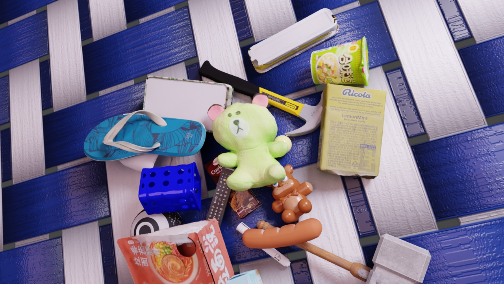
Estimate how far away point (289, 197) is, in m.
0.70
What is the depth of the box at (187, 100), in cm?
82.7
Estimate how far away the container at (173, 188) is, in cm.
76.9
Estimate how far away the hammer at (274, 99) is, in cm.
81.8
